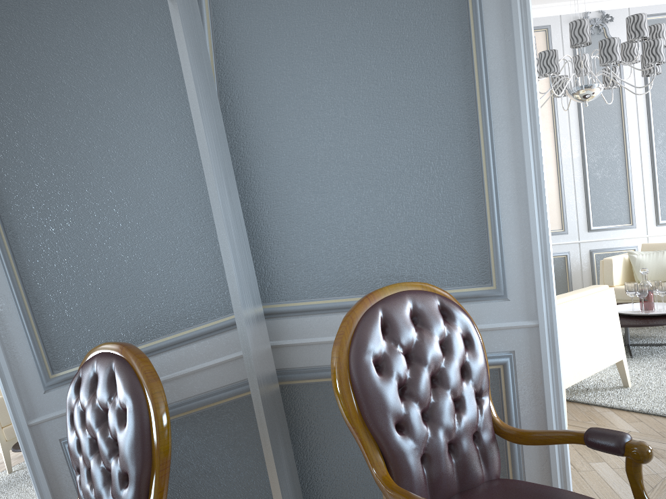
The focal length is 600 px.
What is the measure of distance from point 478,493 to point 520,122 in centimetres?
100

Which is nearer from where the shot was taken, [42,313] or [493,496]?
[42,313]

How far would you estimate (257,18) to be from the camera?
5.66 feet

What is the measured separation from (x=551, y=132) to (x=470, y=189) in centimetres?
394

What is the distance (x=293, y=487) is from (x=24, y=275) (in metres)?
1.18

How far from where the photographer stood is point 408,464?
1.35 meters

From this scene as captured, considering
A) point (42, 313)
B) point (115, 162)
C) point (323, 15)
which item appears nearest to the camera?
point (42, 313)

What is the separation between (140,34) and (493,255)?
1.09m

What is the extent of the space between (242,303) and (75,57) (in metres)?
0.76

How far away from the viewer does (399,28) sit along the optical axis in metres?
1.70

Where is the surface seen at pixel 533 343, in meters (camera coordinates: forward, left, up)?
(1.72, -0.58, -0.27)

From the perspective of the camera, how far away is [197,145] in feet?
4.56

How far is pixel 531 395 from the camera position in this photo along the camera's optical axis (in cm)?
173

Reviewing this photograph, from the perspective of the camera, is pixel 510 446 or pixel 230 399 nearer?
pixel 230 399

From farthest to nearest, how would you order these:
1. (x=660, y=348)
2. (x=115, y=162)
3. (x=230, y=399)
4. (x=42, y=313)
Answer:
(x=660, y=348)
(x=230, y=399)
(x=115, y=162)
(x=42, y=313)

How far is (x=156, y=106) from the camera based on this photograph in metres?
1.14

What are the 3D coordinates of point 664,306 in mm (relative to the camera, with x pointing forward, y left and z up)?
(4041, -2242, -386)

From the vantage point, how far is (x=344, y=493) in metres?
1.77

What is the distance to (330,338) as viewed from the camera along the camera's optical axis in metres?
1.75

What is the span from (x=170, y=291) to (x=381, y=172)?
0.87 m

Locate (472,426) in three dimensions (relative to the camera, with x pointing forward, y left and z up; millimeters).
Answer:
(1489, -345, -439)

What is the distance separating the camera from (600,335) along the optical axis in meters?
2.99
